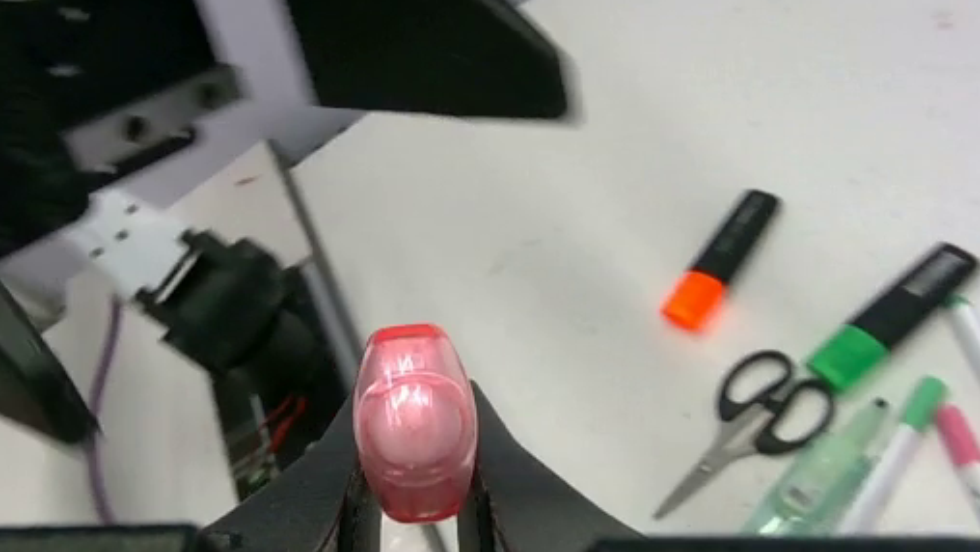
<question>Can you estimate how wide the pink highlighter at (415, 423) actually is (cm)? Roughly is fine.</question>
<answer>2 centimeters</answer>
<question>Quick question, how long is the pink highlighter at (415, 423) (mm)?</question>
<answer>30 millimeters</answer>
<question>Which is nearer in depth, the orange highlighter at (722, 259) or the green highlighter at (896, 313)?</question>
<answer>the green highlighter</answer>
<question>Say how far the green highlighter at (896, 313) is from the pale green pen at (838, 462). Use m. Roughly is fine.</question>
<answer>0.09 meters</answer>
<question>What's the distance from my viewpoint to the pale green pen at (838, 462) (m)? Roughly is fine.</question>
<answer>0.38 meters</answer>
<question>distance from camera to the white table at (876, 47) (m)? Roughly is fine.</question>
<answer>0.51 meters</answer>
